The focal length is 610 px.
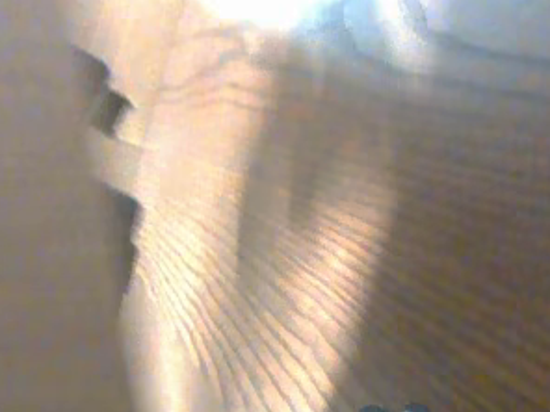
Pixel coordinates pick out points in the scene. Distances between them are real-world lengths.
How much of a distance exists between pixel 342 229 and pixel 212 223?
212 mm

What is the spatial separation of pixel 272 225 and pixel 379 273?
0.131 m

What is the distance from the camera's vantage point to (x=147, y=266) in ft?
2.157

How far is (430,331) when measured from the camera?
0.213 metres

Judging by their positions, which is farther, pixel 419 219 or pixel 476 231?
pixel 419 219

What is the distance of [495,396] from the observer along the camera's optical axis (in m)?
0.177

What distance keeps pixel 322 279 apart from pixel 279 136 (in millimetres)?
129

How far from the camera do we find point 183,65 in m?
0.735

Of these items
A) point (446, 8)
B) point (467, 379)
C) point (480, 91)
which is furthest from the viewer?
point (446, 8)

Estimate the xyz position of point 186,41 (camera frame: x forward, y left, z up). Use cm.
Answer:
(74.6, 9.7, 19.2)

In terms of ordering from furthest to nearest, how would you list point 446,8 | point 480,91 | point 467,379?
point 446,8 → point 480,91 → point 467,379

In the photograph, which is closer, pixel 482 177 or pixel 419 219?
pixel 482 177

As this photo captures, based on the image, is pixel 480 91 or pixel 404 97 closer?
pixel 480 91

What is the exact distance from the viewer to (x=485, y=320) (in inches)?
7.39

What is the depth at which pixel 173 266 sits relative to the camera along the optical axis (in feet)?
1.850

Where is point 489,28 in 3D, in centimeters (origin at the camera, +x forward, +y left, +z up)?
(22.1, -8.2, 6.8)

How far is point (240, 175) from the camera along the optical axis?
1.481 feet

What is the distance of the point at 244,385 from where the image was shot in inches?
14.10

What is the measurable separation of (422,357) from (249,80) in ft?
1.033

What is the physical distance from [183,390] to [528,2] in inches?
14.44

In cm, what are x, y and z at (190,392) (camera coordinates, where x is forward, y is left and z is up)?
(44.3, 5.7, -13.3)

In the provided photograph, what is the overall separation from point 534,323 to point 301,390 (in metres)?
0.149

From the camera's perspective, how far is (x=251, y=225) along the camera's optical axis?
0.404 meters
